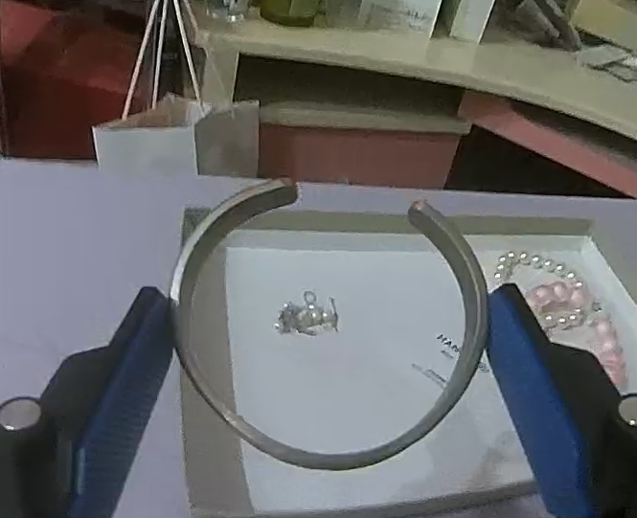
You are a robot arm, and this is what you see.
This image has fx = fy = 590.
**Under 1400 millimeters from the camera, the point at (x=252, y=146)? Answer yes or no.**
yes

**Estimate how far from the lens the point at (x=81, y=190) is. Roughly is fine.**
373 millimeters

**Given the point at (x=535, y=358) and the point at (x=172, y=21), return the one farther from the camera.**
the point at (x=172, y=21)

**What's the camera's distance to the point at (x=226, y=78)? Roughly is fine.**
655 millimeters

**what depth is the point at (x=142, y=80) at
Roughly is fine.**
622 millimeters

**Could you estimate how far the point at (x=302, y=36) is from the camera? Roughly is fine.**
674 millimeters

